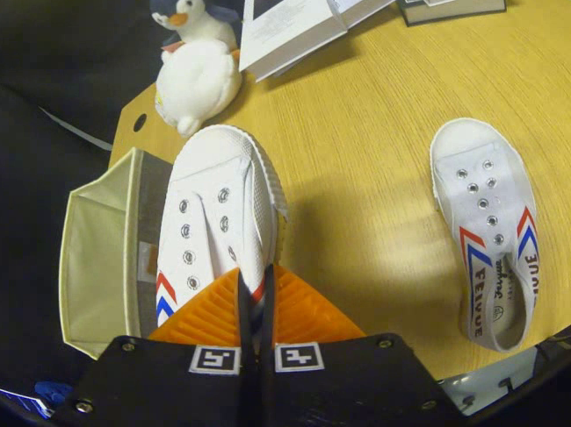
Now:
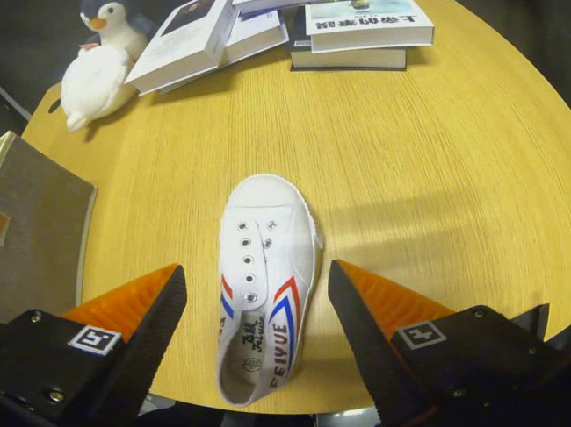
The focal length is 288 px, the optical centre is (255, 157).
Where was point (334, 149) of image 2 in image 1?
[491, 89]
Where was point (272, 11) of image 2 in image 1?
out of view
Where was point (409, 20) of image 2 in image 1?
out of view
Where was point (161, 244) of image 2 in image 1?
[356, 222]
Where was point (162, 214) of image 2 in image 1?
[345, 192]
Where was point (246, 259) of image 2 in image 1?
[481, 203]
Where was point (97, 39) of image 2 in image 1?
[176, 39]
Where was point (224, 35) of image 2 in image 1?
[334, 3]
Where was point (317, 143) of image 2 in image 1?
[474, 86]
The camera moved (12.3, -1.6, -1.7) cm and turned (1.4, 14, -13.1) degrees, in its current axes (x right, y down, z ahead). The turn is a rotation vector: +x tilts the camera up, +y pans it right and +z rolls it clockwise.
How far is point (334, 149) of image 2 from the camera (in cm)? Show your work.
Same point in image 1: (491, 89)
Lens distortion: too large to triangulate
Depth ≈ 30.6 cm
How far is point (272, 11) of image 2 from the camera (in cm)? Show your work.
Same point in image 1: out of view, so can't triangulate
Depth ≈ 39.7 cm
